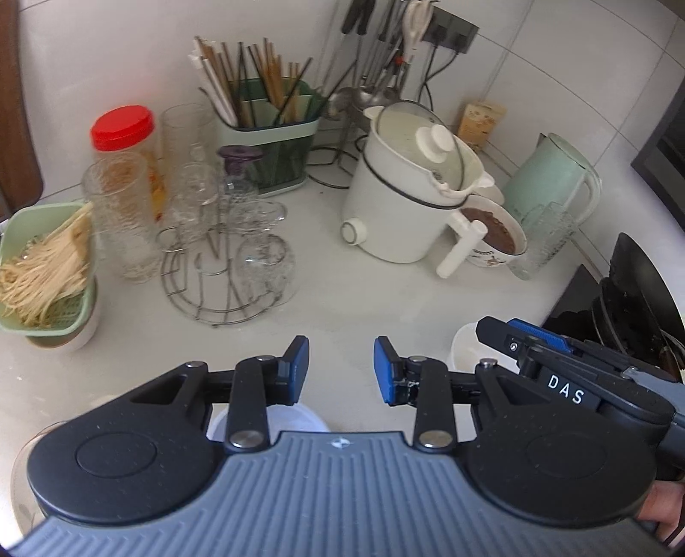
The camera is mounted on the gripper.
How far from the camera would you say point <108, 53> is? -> About 10.1 in.
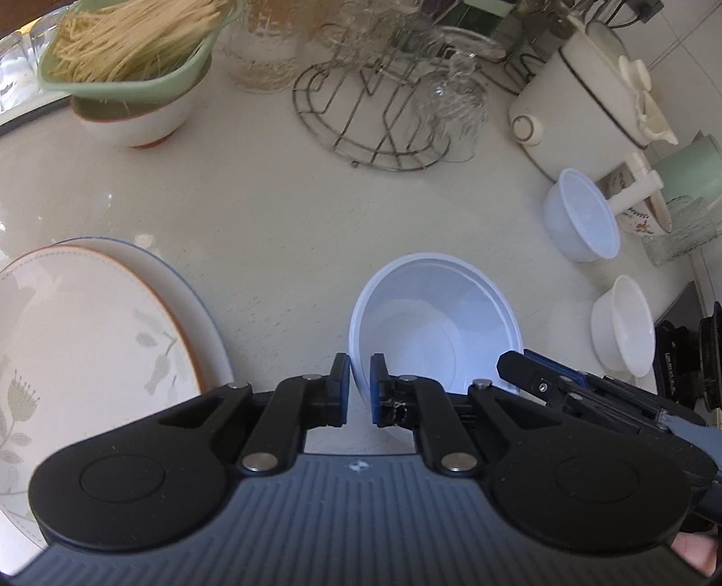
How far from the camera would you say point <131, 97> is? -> About 5.7 in.
